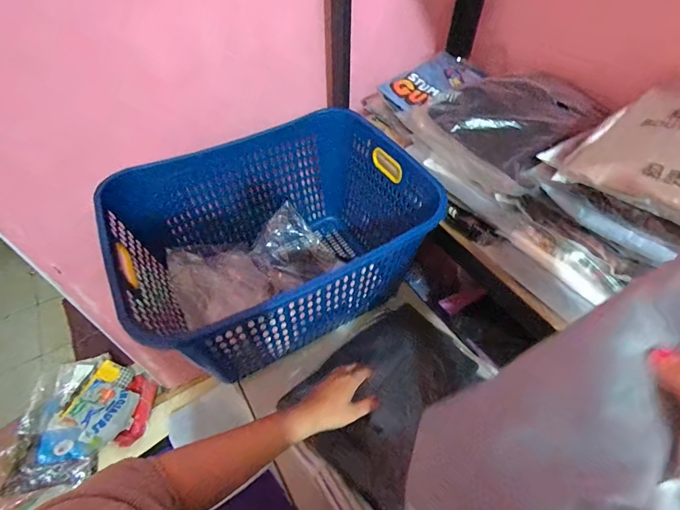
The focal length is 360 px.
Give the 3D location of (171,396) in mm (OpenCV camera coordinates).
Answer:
(-643, 542, 1361)

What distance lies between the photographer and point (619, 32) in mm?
734

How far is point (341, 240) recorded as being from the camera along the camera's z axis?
3.094 feet

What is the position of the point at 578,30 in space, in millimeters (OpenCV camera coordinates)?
(521, -491, 778)

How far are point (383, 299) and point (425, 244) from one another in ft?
1.99

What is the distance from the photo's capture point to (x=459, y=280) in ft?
4.33

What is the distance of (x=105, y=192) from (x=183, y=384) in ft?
3.25

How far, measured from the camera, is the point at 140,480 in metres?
0.37

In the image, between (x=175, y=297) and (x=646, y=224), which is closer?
(x=646, y=224)

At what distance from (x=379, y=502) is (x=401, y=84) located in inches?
33.22

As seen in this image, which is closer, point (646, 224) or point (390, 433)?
point (646, 224)

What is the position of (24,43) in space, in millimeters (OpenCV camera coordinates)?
(-327, -219, 369)

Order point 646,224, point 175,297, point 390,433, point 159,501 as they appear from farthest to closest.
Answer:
point 175,297
point 390,433
point 646,224
point 159,501

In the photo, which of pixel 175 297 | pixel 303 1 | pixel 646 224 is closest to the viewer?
pixel 646 224

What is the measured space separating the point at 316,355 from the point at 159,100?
0.62 metres

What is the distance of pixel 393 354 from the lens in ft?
2.30

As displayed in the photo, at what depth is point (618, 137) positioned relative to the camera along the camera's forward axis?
19.67 inches

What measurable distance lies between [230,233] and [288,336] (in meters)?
0.36

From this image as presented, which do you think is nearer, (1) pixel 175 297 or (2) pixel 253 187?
(1) pixel 175 297

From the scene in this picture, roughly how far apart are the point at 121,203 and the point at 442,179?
630 millimetres

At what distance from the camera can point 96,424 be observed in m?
1.19

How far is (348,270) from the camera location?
0.56 metres

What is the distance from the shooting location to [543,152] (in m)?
0.57
